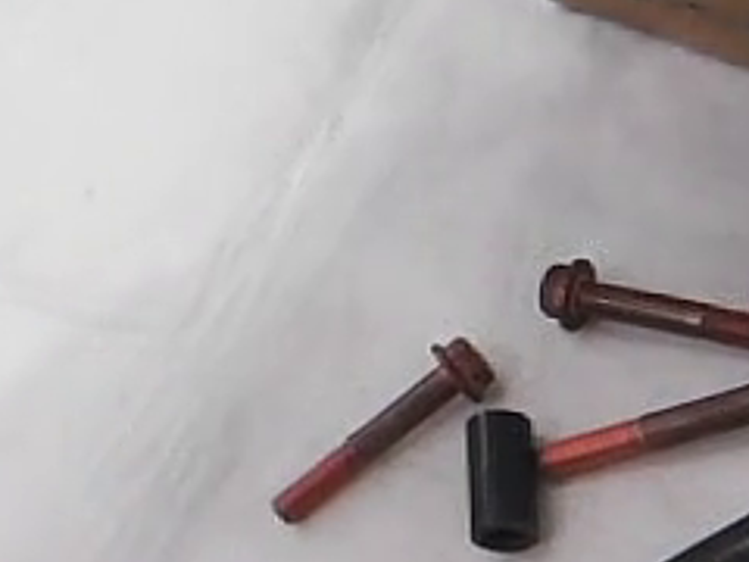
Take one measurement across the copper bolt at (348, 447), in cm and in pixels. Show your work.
Real span ~ 7.1 cm
Endpoints: (276, 497), (482, 356)
Span in pixels = sqrt((482 - 276)**2 + (497 - 356)**2) = 250 px
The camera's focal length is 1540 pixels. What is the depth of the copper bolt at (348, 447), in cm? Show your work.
Depth = focal length * real span / span in pixels = 1540 * 7.1 / 250 = 43.7 cm
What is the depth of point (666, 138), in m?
0.433
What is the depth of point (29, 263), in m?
0.555
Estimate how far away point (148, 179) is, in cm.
54.4
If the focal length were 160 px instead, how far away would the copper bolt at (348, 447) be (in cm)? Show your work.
Depth = focal length * real span / span in pixels = 160 * 7.1 / 250 = 4.5 cm
